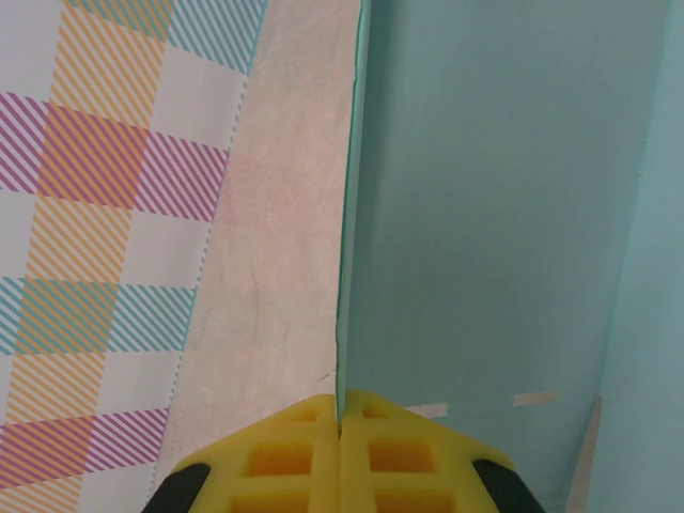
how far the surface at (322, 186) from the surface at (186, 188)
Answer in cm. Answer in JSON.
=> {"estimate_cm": 23.0}
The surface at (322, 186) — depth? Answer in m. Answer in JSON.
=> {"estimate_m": 0.315}
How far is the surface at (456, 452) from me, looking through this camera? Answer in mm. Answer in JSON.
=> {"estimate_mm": 65}
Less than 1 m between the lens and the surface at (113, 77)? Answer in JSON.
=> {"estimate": true}
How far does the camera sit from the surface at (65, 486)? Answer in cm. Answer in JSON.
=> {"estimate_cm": 52.1}
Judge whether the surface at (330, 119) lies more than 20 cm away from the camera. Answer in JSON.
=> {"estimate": true}
